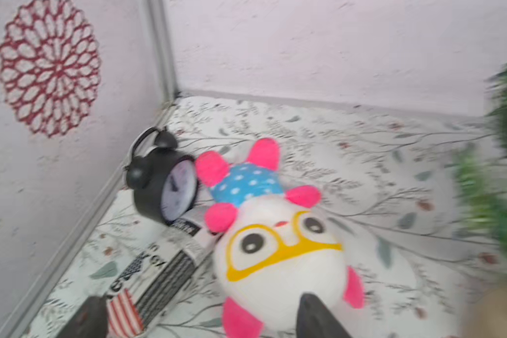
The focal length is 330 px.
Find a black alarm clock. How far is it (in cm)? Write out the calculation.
Location: (161, 180)
Edges: (133, 199), (185, 153)
Apparent size = sqrt((185 - 133)^2 + (199 - 153)^2) = 69 px
Actual size ≈ 7.9 cm
Depth = focal length * actual size / apparent size = 330 * 7.9 / 69 = 37.8 cm
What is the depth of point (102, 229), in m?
0.427
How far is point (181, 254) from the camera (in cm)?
34.5
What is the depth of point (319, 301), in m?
0.083
